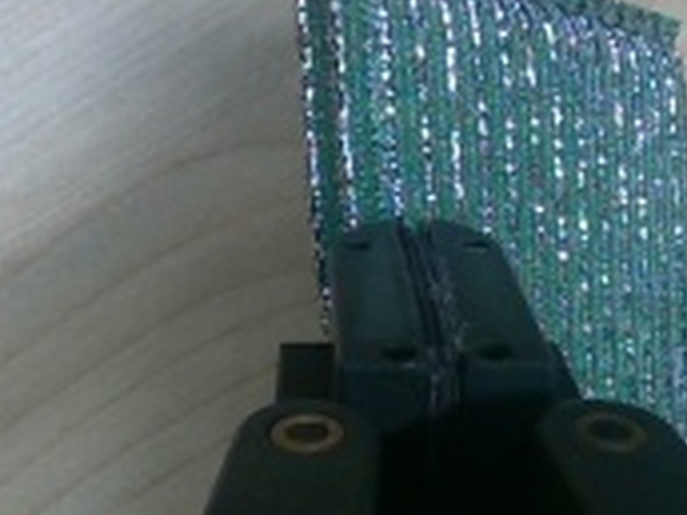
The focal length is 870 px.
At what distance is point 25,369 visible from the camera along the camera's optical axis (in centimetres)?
16.6

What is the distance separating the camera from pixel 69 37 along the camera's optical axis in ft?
0.553

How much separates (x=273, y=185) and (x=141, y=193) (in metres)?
0.026

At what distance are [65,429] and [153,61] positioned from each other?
7.4 centimetres

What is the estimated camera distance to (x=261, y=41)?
0.173m

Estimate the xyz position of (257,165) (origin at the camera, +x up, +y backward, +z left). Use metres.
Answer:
(0.018, -0.172, 0.017)

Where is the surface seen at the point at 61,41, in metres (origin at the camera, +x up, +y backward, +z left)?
(0.042, -0.169, 0.055)

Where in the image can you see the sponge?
[501, 169]

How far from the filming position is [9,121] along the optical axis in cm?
16.7

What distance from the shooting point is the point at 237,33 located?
17.2 cm

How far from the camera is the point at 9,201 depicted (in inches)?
6.55

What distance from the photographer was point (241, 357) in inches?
6.69

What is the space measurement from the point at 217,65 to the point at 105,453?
79 millimetres

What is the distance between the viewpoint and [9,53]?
0.549 feet
